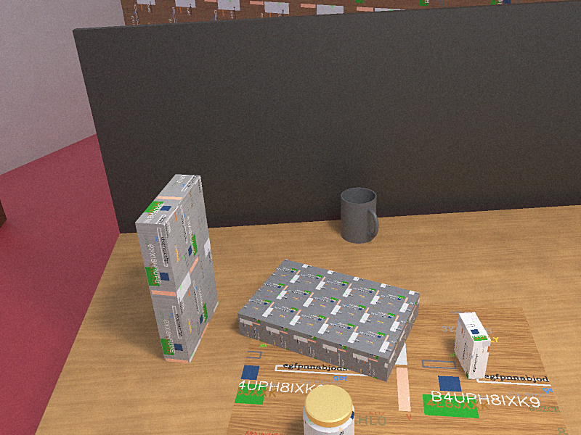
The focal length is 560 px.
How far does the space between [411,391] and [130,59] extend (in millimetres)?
928

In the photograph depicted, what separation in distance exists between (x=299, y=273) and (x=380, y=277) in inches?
7.71

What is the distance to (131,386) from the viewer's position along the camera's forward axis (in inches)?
39.31

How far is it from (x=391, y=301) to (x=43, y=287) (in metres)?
2.081

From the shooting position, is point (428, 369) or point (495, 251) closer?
point (428, 369)

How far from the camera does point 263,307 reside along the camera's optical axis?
108.3cm

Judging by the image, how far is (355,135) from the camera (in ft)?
4.564

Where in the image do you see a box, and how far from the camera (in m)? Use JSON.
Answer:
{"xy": [332, 317], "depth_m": 1.046}

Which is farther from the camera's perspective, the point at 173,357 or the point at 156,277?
the point at 173,357

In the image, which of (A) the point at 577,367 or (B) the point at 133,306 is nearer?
(A) the point at 577,367

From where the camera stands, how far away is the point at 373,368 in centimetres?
97.5

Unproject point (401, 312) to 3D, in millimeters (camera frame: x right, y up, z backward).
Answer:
(209, -178, -1051)

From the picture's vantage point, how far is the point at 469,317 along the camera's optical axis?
98.0cm

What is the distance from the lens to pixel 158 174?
1.420 m

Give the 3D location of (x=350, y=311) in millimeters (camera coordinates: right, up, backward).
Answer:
(113, -178, -1060)

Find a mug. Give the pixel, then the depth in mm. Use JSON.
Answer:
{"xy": [359, 215], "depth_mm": 1327}

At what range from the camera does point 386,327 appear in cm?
101.7

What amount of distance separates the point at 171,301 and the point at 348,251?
20.05 inches

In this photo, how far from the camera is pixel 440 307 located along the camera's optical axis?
1142mm
